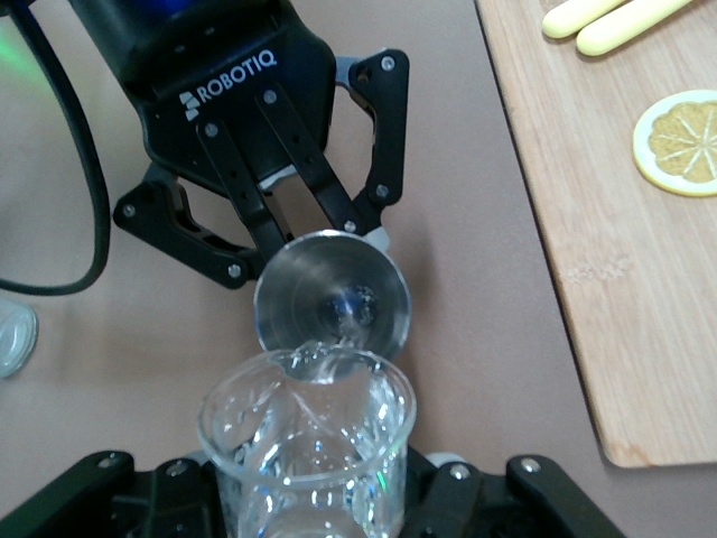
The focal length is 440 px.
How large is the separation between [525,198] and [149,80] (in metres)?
0.211

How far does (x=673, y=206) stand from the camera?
0.220 m

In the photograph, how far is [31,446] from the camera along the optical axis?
0.360 metres

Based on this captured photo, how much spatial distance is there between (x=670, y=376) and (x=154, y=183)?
245mm

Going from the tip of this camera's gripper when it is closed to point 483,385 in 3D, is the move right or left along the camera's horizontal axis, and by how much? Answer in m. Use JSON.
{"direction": "right", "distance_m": 0.080}

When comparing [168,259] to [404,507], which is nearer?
[404,507]

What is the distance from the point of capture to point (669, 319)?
206mm

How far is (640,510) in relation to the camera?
0.665 feet

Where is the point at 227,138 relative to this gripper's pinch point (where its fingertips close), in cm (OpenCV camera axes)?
(-4.3, -11.3, 1.0)

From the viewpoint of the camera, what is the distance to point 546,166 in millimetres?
250

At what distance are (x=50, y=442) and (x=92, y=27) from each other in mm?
341

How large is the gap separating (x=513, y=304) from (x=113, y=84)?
47.5 centimetres

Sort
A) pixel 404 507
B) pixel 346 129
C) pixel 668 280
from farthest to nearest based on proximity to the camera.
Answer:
pixel 346 129 > pixel 668 280 > pixel 404 507

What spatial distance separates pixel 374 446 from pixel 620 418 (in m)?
0.141

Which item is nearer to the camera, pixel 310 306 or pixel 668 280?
pixel 310 306

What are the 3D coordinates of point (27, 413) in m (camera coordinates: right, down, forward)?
(-0.290, 0.123, 0.373)

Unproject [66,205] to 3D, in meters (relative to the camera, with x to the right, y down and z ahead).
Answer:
(-0.300, -0.067, 0.437)

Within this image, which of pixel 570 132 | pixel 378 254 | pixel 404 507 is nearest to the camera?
pixel 404 507

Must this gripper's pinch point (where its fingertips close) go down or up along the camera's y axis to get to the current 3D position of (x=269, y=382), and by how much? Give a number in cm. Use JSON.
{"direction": "up", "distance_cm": 2.4}

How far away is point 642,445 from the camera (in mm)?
196

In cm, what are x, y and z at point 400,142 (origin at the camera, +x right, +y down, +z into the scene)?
(1.6, -5.3, 17.9)

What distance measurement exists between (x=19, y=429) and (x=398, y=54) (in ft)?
1.408

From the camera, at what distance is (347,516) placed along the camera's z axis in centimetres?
10.5

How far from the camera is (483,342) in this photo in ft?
0.823

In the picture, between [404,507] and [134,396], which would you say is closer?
[404,507]

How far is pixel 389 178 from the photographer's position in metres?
0.180

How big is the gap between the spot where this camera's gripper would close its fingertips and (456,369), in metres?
0.111
